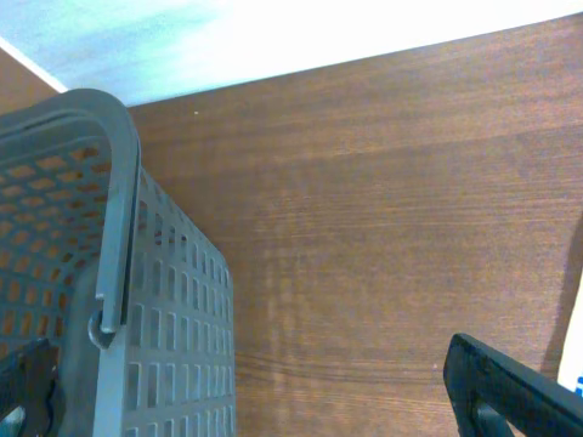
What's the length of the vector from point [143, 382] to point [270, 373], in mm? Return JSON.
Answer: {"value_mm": 241}
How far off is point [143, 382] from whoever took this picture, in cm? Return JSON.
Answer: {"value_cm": 22.8}
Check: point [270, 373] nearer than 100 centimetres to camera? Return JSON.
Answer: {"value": true}
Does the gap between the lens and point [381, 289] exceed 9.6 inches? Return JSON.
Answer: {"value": true}
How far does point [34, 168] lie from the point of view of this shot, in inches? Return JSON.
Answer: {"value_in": 12.2}
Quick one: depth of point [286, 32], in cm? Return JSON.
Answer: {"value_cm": 53.0}
